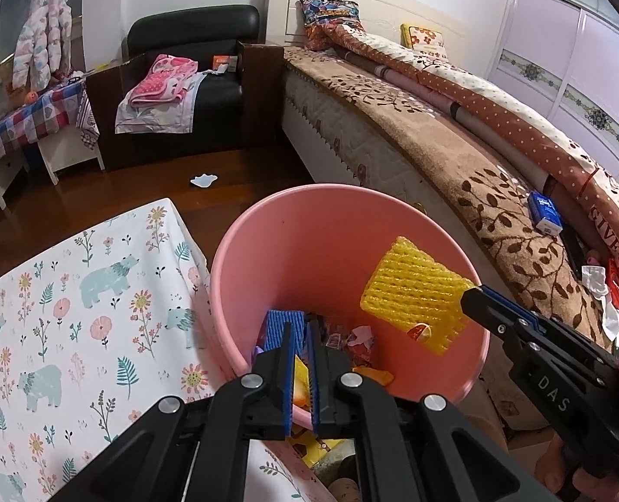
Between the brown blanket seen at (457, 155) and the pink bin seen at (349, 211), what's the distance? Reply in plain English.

Close to 32.8 cm.

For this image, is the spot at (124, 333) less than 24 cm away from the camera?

Yes

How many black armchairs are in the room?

There is one black armchair.

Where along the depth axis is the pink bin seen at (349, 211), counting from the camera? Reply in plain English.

I'd say 27.5 cm.

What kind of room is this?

A bedroom

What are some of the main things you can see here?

There is a pink bin, a yellow textured piece, a patterned tablecloth, a bed, a black chair and a black gripper.

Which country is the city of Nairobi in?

Kenya

